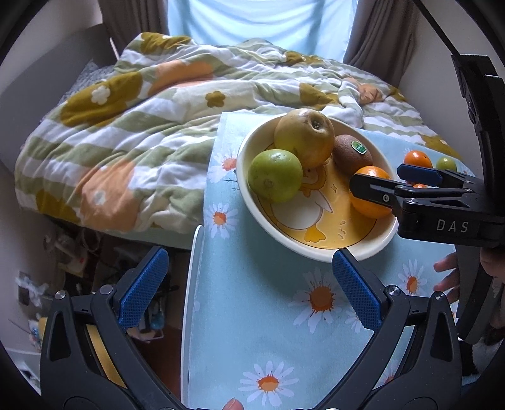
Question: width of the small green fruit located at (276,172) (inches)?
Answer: 2.0

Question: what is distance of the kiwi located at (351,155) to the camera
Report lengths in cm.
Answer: 20.6

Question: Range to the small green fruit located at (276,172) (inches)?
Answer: 6.7

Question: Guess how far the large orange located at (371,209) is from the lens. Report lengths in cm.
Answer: 16.8

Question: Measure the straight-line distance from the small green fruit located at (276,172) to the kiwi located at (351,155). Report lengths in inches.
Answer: 4.2

